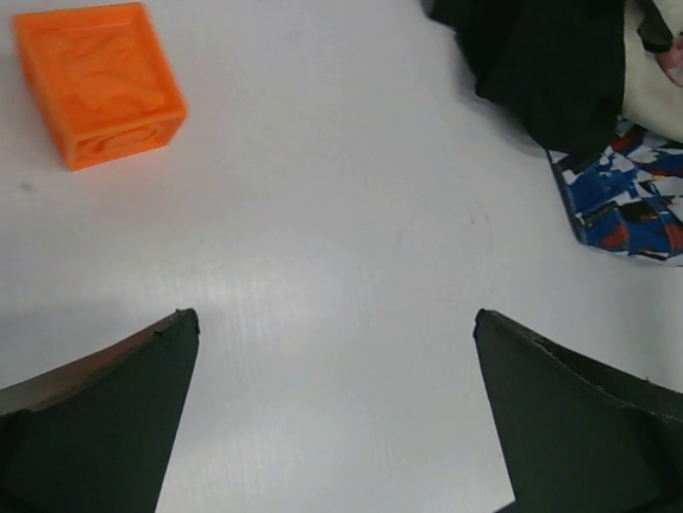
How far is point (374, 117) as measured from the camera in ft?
1.092

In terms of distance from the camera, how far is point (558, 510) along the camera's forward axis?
0.092 m

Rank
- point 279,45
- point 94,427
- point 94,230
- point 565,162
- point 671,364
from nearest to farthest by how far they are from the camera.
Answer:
point 94,427, point 94,230, point 279,45, point 565,162, point 671,364

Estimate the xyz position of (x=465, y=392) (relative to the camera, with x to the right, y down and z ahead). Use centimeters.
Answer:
(9.5, 10.3, 35.3)

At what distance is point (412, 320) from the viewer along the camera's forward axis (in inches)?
13.11

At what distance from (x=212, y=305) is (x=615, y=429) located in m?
0.223

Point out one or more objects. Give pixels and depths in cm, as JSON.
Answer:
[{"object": "orange block", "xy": [98, 81], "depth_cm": 19.8}]

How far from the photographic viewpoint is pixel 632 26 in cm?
37.0

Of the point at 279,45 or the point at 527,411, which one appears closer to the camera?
the point at 527,411

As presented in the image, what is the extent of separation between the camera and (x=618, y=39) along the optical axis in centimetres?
36.2

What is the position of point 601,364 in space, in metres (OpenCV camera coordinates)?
(0.055, 0.023, 0.097)

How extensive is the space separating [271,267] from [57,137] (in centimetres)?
12.8

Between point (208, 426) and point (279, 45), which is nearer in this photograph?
point (208, 426)

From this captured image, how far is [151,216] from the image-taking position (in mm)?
251

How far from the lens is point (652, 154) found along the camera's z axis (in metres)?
0.492

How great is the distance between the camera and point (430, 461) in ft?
1.082

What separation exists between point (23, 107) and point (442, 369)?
11.83 inches

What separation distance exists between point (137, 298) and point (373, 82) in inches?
8.50
